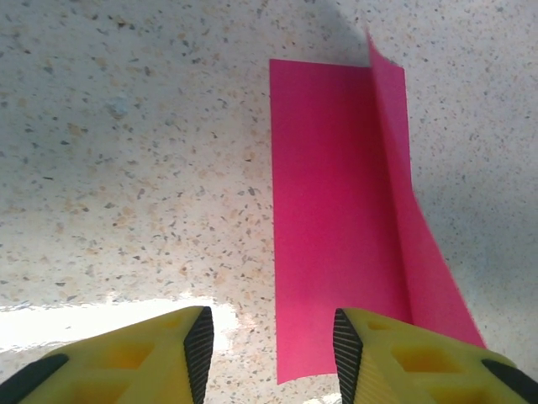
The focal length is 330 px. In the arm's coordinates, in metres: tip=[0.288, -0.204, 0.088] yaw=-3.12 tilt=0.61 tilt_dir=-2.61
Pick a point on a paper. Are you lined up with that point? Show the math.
Paper: at (356, 246)
Spot straight below the gripper: (190, 246)
Gap right in the image ≈ 0.105 m
Gap up in the image ≈ -0.015 m
Image right, in the arm's axes = (cos(yaw), sin(yaw)) = (cos(-3.12), sin(-3.12)) = (-1.000, -0.022)
Image up, in the arm's axes = (-sin(yaw), cos(yaw)) = (0.022, -1.000)
Move = gap right · image right + gap up · image up = 0.105 · (-1.000, -0.022) + (-0.015) · (0.022, -1.000) = (-0.105, 0.013) m
Target = tip + move = (0.288, -0.204) + (-0.105, 0.013) = (0.183, -0.191) m
Distance to move = √((-0.105)² + 0.013²) = 0.106 m
Lined up (within 0.02 m)? 0.106 ≥ 0.02, so no
